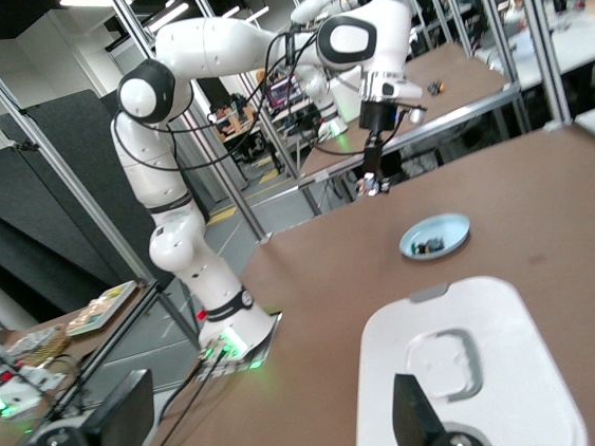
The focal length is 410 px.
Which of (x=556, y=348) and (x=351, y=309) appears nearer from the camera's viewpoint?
(x=556, y=348)

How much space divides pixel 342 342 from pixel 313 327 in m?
0.123

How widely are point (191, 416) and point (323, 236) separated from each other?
0.732 m

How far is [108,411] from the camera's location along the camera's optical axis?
117 millimetres

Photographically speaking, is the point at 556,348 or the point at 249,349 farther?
the point at 249,349

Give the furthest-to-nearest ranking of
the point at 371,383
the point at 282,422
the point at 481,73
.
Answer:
the point at 481,73
the point at 282,422
the point at 371,383

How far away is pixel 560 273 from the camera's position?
2.507 ft

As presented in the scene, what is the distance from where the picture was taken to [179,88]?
0.846 metres

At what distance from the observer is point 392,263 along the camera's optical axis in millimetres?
1077

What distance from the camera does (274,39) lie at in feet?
2.826

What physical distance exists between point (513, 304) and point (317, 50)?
551 millimetres

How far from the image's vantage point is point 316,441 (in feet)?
2.306

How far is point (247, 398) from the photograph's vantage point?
0.889 meters

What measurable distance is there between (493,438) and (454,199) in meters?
0.893

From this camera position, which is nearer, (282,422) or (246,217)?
(282,422)

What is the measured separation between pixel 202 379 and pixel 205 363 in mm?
42

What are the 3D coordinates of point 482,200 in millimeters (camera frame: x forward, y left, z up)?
(1135, -518, 64)

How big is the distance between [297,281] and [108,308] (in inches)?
37.83

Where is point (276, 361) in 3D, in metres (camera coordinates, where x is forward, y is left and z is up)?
(0.957, 0.050, -0.328)

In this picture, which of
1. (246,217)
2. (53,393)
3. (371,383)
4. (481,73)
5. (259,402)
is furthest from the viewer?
(481,73)

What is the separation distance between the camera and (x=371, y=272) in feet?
3.586

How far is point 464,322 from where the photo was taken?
0.563m

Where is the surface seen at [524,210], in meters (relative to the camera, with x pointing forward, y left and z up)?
(0.990, -0.558, 0.030)
